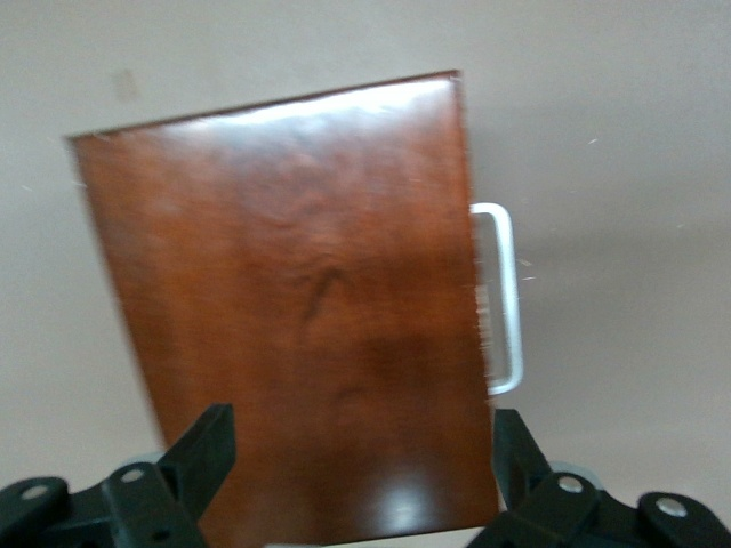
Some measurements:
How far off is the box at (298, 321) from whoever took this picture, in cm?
about 31.2 cm

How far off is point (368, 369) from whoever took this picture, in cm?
about 32.1 cm

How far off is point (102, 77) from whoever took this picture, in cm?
about 46.7 cm

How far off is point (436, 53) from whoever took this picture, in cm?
about 45.3 cm

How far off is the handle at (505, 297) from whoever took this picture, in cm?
about 51.3 cm

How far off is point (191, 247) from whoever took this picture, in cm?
about 29.9 cm

